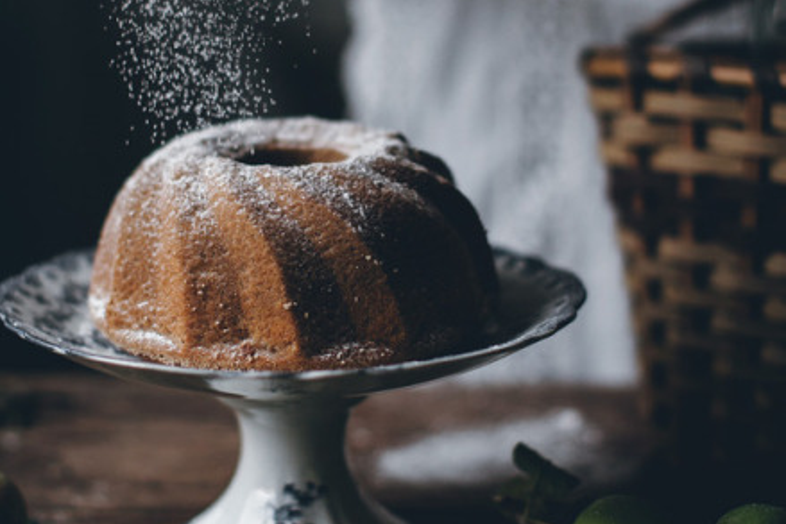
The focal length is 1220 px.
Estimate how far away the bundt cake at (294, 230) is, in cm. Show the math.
Opposite edges: (94, 258), (494, 261)
Actual span ≈ 28.1 cm
Apparent span = √((494 - 94)² + (261 - 258)²) = 400 px
Distance from the camera = focal length × actual span / apparent span = 1220 × 28.1 / 400 = 85.7 cm
